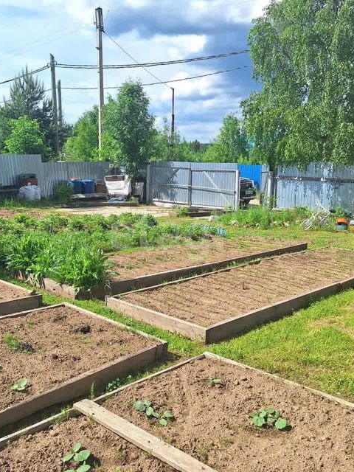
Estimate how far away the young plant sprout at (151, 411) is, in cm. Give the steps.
Edge pixels: (134, 402), (173, 421)
True size ~ 31.9 cm
Apparent size = sqrt((173 - 134)**2 + (421 - 402)**2) = 43 px
Focal length ~ 440 px
Depth = focal length * true size / apparent size = 440 * 31.9 / 43 = 326.4 cm
